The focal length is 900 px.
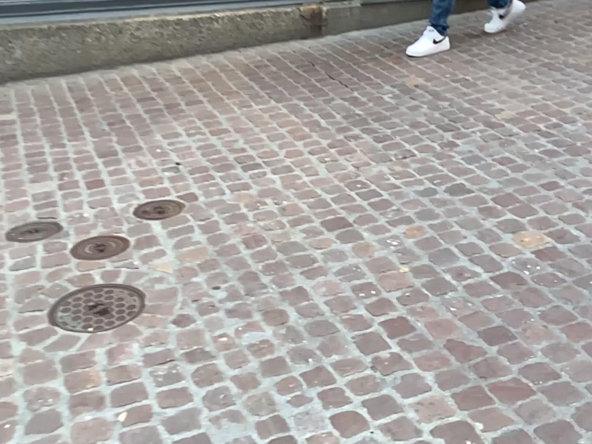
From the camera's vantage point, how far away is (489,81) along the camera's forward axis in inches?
184

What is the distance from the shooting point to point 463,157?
3.75m

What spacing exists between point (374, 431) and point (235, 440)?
332mm

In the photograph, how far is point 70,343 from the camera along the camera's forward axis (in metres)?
2.62

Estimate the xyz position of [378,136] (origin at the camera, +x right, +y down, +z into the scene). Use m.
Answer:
(0.38, -0.39, 4.06)

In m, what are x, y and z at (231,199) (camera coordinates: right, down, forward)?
(-0.25, -0.09, 3.53)

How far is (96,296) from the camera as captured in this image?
2.87 m

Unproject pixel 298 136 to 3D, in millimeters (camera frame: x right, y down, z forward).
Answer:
(14, -397, 4134)

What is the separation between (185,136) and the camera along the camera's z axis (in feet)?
13.9

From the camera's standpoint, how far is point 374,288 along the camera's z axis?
2.80 meters

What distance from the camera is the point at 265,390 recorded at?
236cm

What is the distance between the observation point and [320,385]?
92.7 inches

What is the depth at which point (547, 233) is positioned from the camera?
3.06 m
